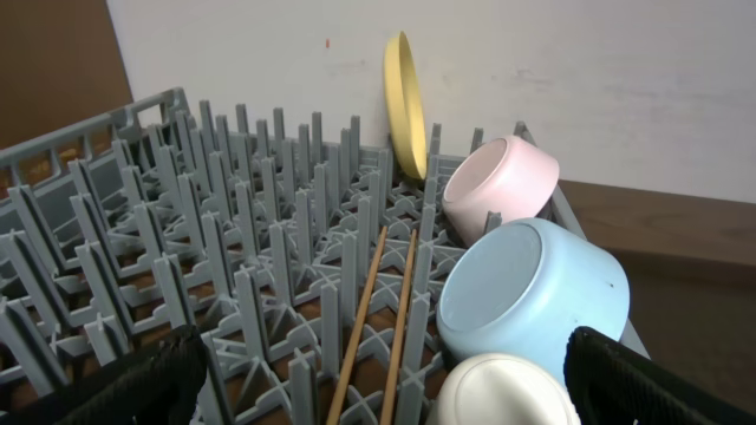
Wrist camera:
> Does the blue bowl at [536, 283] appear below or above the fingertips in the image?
above
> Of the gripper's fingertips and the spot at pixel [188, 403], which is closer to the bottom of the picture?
the spot at pixel [188, 403]
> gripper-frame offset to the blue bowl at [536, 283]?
right 83 mm / down 50 mm / forward 94 mm
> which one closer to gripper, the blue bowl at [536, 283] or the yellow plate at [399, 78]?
blue bowl
